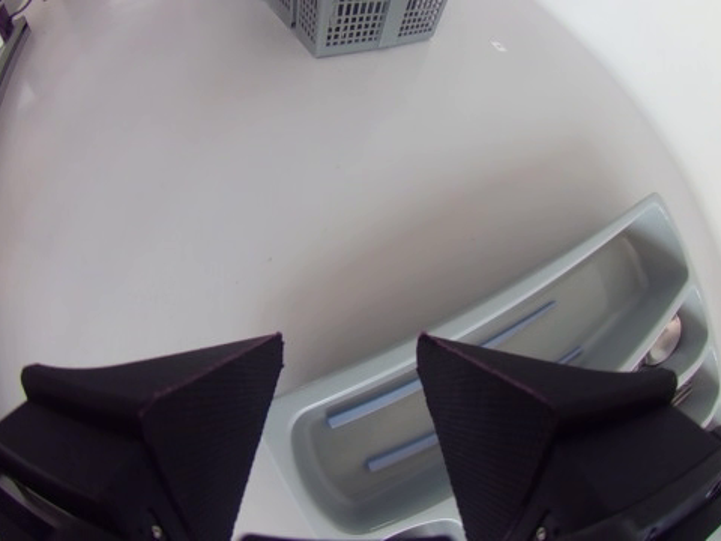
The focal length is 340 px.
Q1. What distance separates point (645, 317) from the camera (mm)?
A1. 200 mm

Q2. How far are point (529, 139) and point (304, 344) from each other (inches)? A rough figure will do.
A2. 11 in

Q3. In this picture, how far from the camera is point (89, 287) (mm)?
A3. 176 mm

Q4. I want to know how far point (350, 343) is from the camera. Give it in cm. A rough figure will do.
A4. 20 cm

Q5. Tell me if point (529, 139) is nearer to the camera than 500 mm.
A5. yes

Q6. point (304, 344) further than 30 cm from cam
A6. no

